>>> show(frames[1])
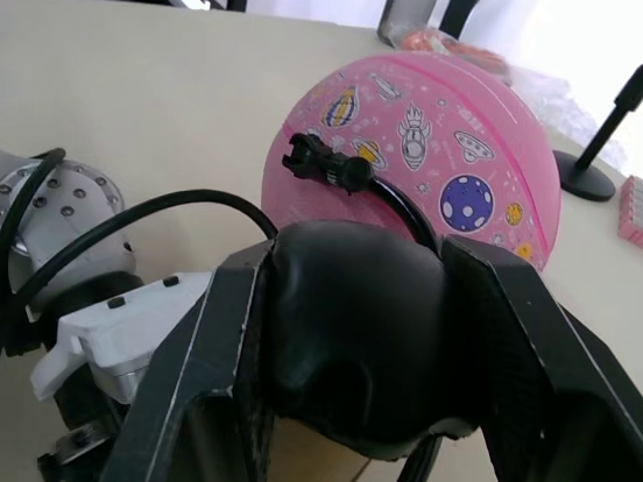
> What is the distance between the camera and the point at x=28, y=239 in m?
0.194 m, roughly.
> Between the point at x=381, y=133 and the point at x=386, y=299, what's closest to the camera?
The point at x=386, y=299 is closer.
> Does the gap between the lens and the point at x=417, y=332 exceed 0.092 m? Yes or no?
no
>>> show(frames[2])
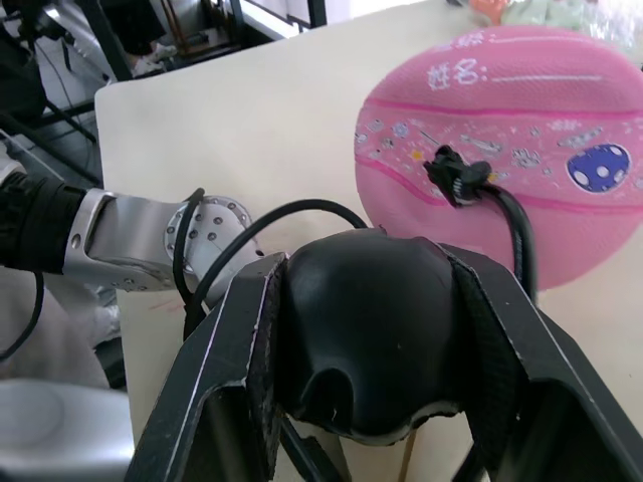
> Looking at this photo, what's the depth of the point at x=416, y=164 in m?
Somewhere near 0.242 m.
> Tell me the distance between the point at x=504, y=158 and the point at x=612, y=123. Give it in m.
Around 0.053 m.
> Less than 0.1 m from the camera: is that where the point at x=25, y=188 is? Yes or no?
no
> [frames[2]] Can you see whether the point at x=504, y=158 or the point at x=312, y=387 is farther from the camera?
The point at x=504, y=158 is the farther one.
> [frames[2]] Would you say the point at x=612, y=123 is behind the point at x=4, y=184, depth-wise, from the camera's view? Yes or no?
no
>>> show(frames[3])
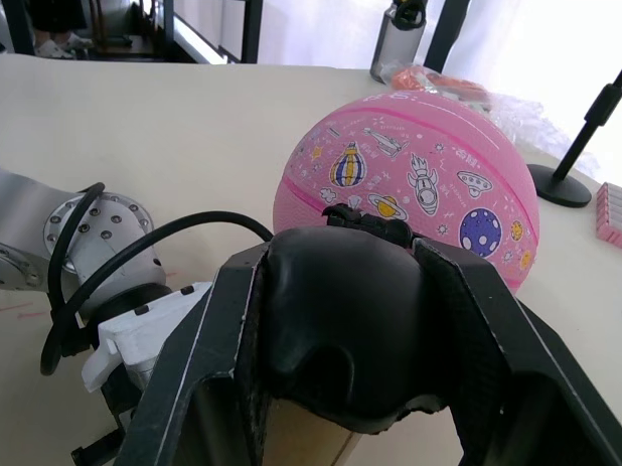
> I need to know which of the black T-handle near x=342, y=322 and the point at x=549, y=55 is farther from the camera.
The point at x=549, y=55 lies farther out.
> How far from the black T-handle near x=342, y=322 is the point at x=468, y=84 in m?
I get 0.757 m.
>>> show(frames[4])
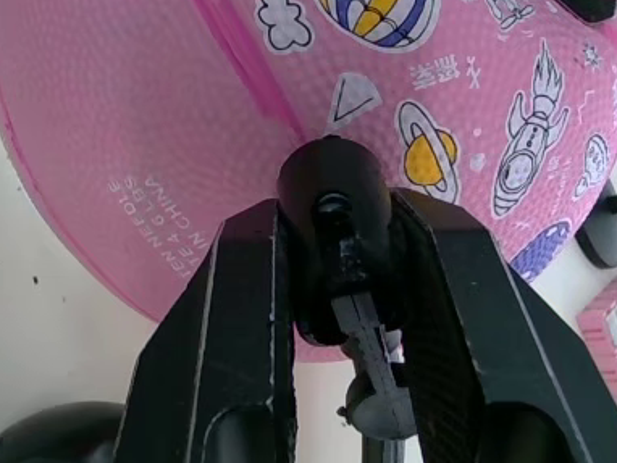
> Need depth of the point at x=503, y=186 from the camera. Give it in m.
About 0.120 m.
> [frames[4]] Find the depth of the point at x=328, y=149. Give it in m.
Roughly 0.092 m.
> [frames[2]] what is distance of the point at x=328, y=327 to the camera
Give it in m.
The depth is 0.070 m.
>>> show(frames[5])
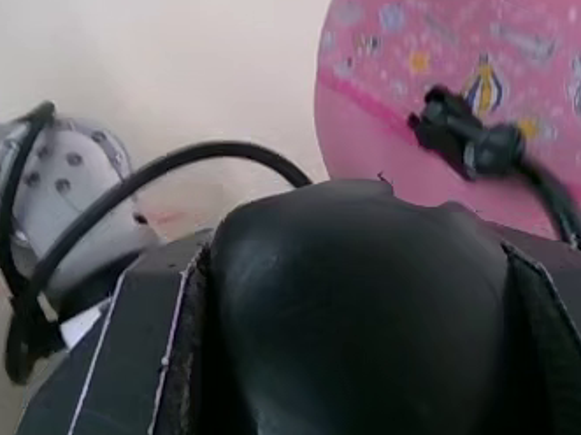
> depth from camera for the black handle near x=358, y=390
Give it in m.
It's roughly 0.067 m from the lens.
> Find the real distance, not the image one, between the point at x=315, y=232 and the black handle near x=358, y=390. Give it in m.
Straight line: 0.019 m.
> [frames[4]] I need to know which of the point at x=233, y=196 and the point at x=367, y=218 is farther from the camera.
The point at x=233, y=196.
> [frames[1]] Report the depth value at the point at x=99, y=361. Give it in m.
Its depth is about 0.147 m.
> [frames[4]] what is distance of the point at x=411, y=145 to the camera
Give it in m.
Maybe 0.107 m.
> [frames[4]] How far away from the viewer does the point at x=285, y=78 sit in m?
Around 0.100 m.
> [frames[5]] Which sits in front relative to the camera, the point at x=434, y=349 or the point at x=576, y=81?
It's the point at x=434, y=349.
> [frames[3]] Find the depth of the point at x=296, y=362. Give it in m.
Its depth is about 0.064 m.
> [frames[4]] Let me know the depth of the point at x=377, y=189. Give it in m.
Maybe 0.090 m.
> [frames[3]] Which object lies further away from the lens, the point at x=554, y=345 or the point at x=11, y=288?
That would be the point at x=11, y=288.
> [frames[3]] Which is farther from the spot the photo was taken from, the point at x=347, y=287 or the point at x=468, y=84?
The point at x=468, y=84 is the more distant one.
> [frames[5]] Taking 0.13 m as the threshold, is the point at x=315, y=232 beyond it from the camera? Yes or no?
no
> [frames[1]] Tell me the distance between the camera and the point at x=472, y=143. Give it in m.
That's 0.207 m.
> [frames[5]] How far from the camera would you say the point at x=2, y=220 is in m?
0.251 m from the camera.
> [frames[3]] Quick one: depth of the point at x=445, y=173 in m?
It's about 0.212 m away.
